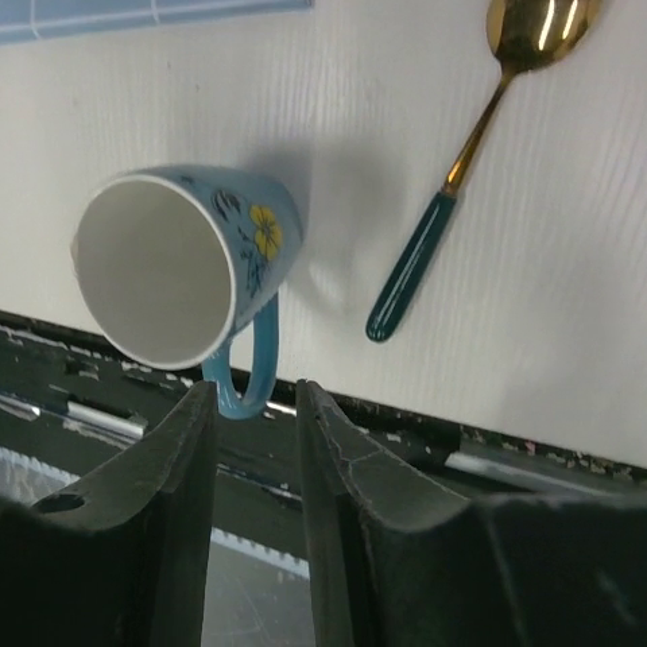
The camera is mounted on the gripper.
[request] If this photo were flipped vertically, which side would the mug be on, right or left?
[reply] left
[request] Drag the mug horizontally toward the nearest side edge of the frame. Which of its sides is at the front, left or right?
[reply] left
